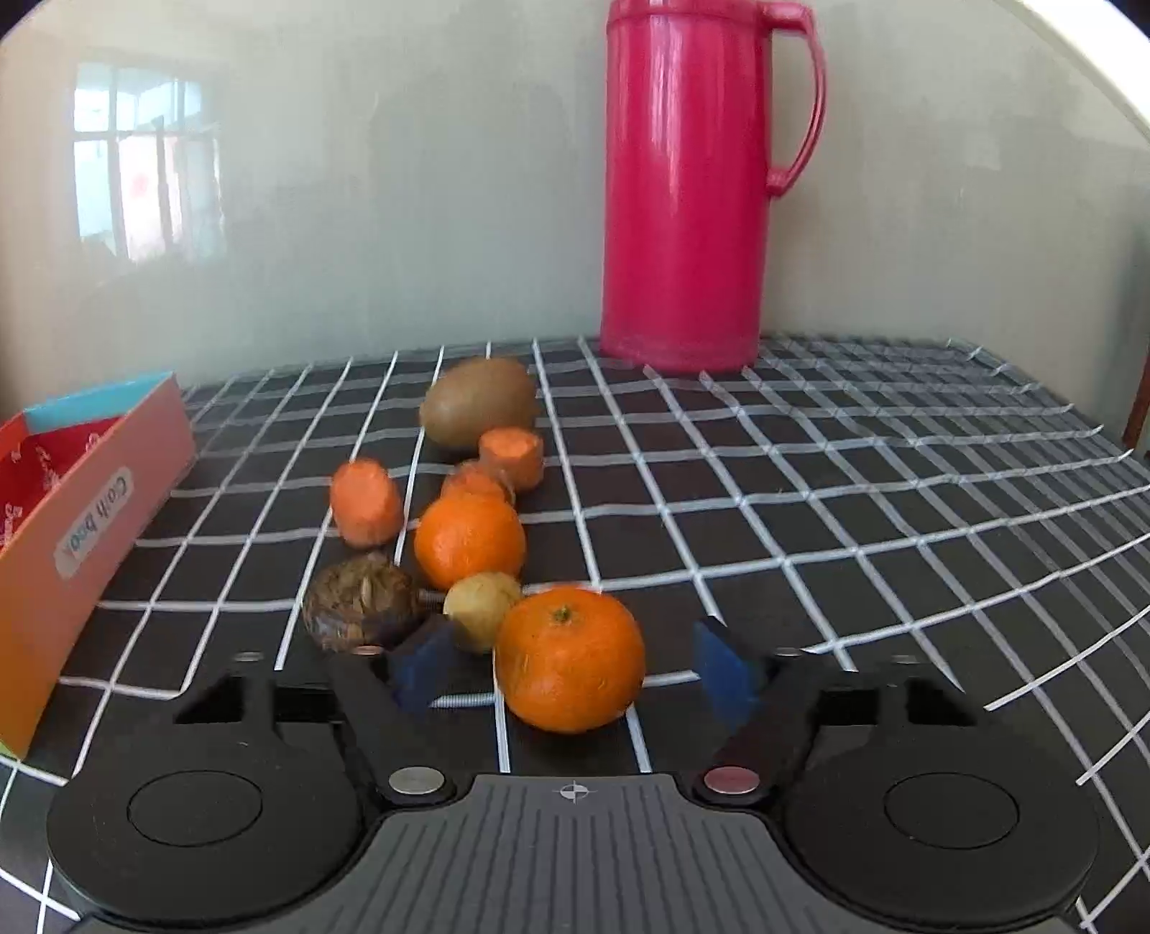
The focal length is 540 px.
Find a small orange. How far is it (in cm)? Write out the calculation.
Pixel: (465, 533)
Edges: (415, 549), (522, 526)
Size in the image = √((522 - 415)² + (549 - 526)²) = 109 px
Actual size ≈ 3.9 cm
Distance = focal length · actual size / size in the image = 540 · 3.9 / 109 = 19.3 cm
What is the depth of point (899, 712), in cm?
7.2
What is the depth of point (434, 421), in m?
0.26
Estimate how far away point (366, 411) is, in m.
0.34
